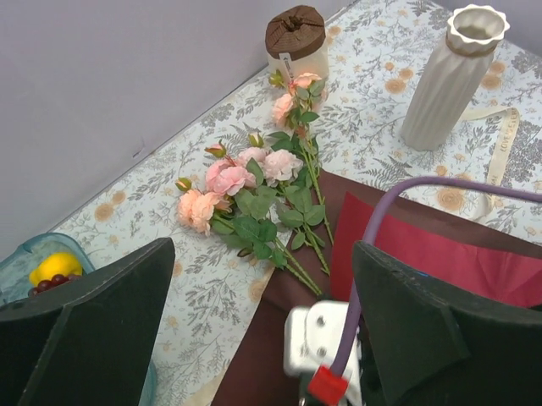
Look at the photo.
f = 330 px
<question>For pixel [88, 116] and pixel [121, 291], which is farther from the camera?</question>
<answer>pixel [88, 116]</answer>
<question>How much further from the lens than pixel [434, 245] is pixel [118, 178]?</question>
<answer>149 mm</answer>
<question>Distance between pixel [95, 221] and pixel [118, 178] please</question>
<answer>99 mm</answer>
